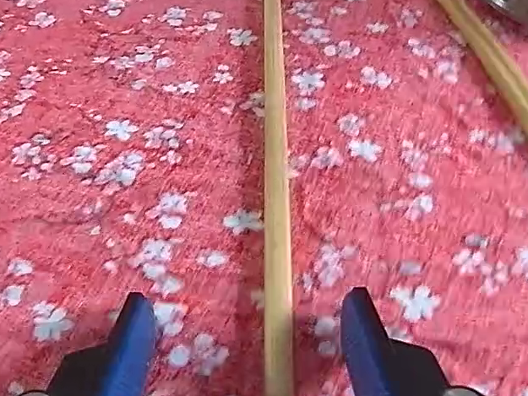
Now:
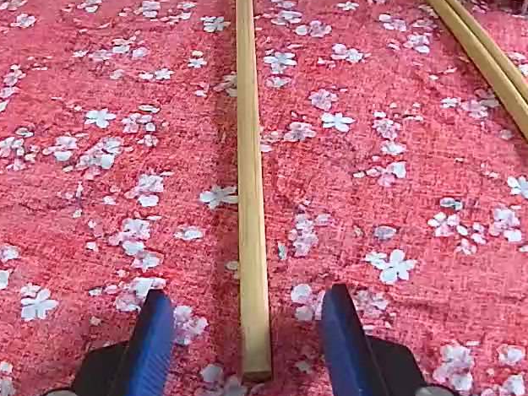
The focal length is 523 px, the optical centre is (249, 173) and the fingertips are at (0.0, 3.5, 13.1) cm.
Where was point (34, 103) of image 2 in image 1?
[51, 109]
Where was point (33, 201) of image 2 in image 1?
[49, 214]
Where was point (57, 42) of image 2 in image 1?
[77, 45]
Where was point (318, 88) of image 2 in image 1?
[346, 112]
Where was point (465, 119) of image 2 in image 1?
[492, 153]
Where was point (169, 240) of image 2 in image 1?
[191, 265]
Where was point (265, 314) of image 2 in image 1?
[288, 346]
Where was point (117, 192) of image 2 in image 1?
[138, 210]
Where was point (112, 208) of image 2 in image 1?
[133, 228]
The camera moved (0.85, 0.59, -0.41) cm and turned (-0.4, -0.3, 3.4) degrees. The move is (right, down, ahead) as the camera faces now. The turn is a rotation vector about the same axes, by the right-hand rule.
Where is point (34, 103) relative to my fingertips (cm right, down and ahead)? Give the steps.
Same point in image 1: (51, 109)
Lens distortion: too large to triangulate
Depth by eye: about 17.5 cm
Right of the camera: about -7.7 cm
Down from the camera: about -2.5 cm
From the fingertips = (right, down, depth) - fingertips = (-7.7, -2.5, 17.5) - (0.0, 3.5, 13.1) = (-7.7, -6.0, 4.4) cm
Would closing now pinch that exact spot? no
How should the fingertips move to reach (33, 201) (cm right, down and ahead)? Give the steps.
Same point in image 1: (49, 214)
Lens distortion: too large to triangulate
Depth by eye: about 14.8 cm
Right of the camera: about -6.5 cm
Down from the camera: about 0.8 cm
From the fingertips = (right, down, depth) - fingertips = (-6.5, 0.8, 14.8) - (0.0, 3.5, 13.1) = (-6.5, -2.7, 1.7) cm
Would closing now pinch that exact spot? no
